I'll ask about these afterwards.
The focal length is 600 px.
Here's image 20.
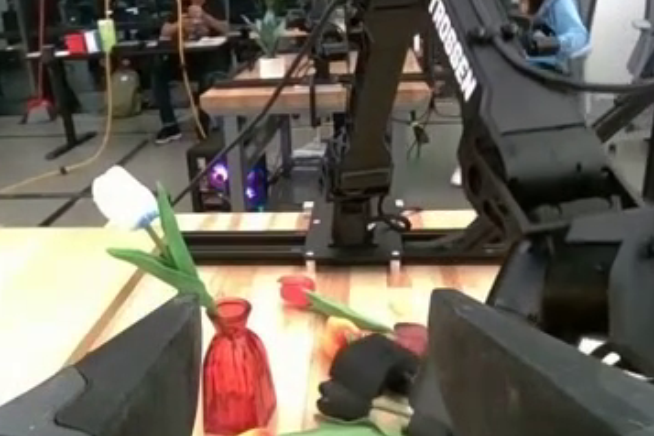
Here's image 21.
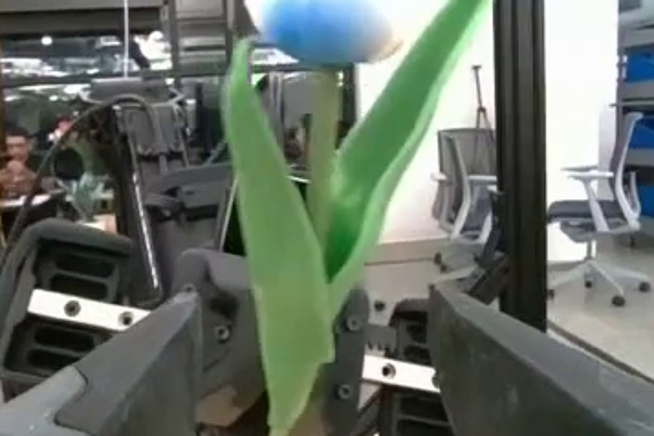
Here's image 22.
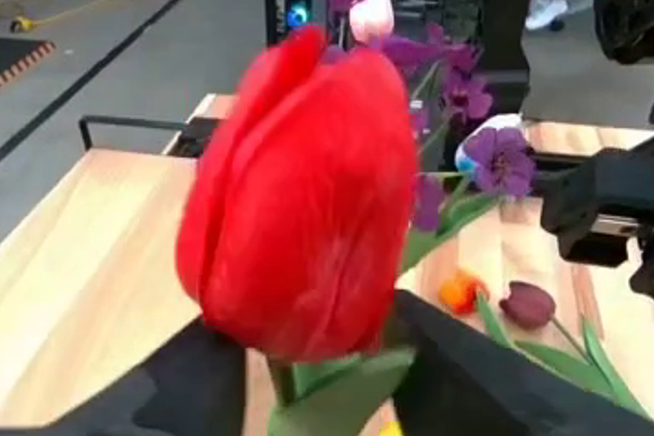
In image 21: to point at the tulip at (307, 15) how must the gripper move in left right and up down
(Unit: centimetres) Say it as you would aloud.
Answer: zero centimetres left; five centimetres up
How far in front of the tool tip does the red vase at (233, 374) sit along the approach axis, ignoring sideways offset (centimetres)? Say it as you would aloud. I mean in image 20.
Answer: thirty-one centimetres
